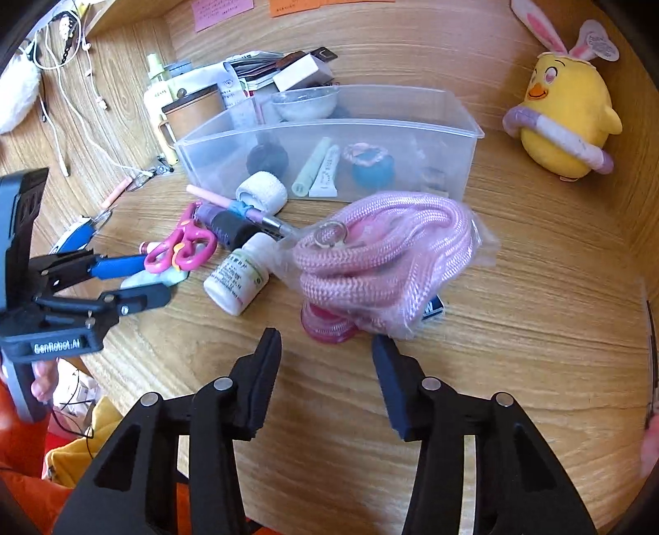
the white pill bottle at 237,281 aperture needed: 1.1 inches
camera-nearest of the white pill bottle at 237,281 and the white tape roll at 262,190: the white pill bottle
